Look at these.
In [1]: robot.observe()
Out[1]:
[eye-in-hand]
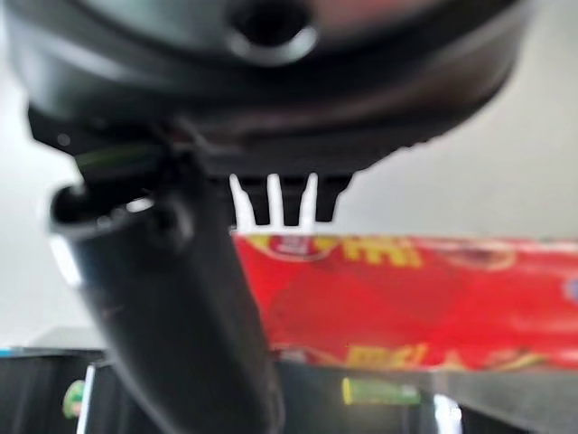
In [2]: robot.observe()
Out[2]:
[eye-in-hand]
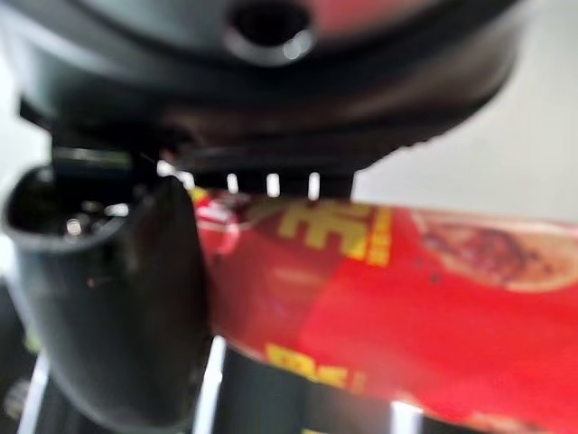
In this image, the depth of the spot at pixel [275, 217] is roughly 8.9 cm.
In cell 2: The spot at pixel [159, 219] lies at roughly 6.1 cm from the camera.
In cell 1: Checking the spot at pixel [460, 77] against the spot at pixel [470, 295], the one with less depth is the spot at pixel [460, 77].
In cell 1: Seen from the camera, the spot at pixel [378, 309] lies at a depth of 11.3 cm.
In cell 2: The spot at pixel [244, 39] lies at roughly 4.3 cm from the camera.
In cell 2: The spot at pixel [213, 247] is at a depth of 8.6 cm.
